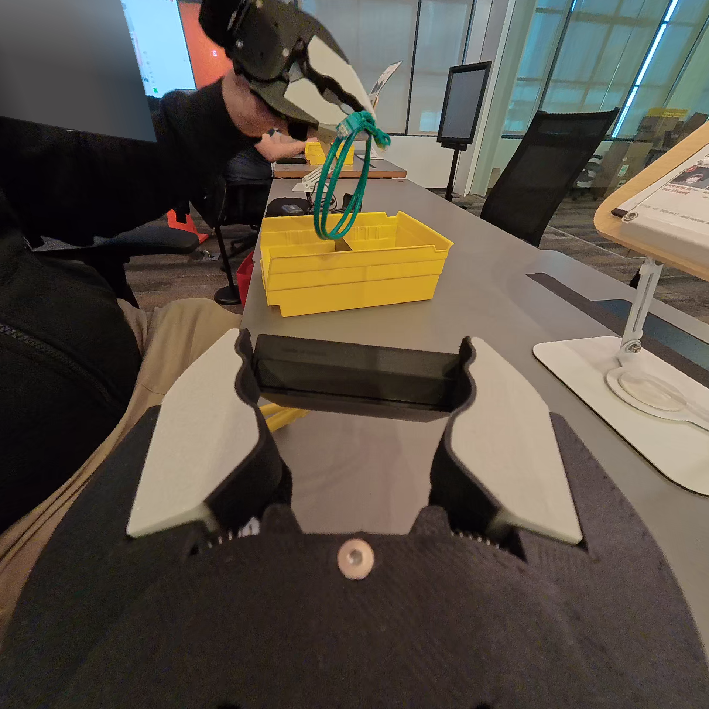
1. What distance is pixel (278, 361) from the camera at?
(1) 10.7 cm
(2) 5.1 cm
(1) 10.7 cm
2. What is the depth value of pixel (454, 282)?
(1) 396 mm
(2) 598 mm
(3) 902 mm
(2) 598 mm
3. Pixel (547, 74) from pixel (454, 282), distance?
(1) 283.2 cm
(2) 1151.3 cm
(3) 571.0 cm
(3) 571.0 cm
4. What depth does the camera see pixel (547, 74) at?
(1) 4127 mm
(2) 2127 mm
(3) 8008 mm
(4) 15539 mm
(1) 4127 mm
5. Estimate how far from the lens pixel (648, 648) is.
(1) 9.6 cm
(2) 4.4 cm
(2) 4.4 cm
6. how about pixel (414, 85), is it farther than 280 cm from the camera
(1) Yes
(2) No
(1) Yes
